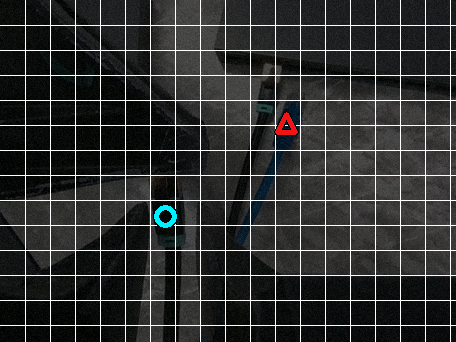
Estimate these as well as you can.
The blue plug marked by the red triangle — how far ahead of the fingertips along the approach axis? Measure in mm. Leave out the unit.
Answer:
98
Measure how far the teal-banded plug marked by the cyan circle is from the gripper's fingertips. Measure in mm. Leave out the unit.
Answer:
3
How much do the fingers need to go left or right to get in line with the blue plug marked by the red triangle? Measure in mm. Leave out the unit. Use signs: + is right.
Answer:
72
